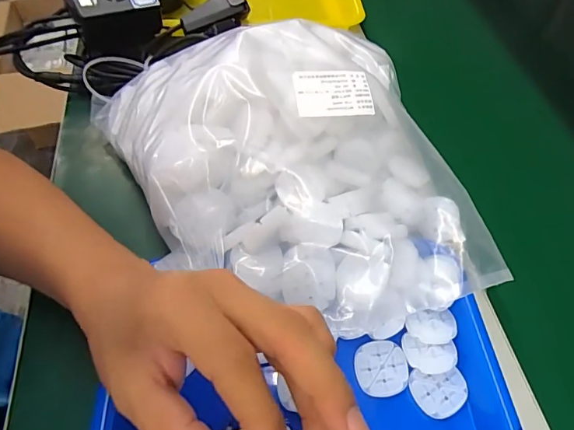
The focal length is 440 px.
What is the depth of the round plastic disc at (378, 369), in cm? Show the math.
Endpoints: (381, 340), (381, 398)
Actual size ≈ 3.9 cm
Size in pixels = 398 - 340 = 58 px
Distance from the camera = focal length · actual size / size in pixels = 440 · 3.9 / 58 = 29.6 cm
